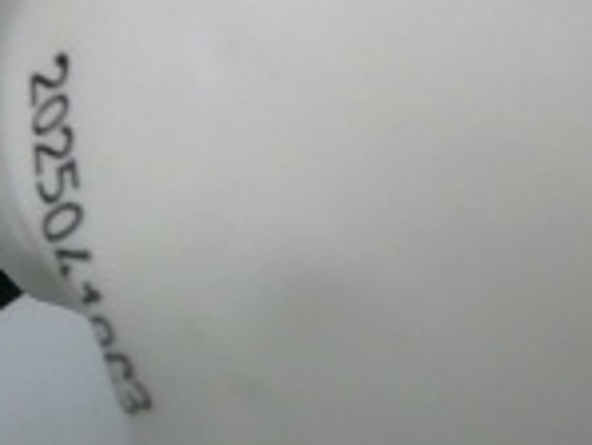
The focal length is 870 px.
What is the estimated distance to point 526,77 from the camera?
51 millimetres

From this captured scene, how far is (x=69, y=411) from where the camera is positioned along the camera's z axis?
0.299 meters

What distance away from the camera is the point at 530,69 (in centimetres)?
5.1

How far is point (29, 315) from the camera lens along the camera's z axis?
37.5 centimetres

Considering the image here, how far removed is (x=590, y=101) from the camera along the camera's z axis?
0.049 meters

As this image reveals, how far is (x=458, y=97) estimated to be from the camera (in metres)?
0.053

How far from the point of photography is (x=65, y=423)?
0.972ft

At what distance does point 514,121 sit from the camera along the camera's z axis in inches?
2.02
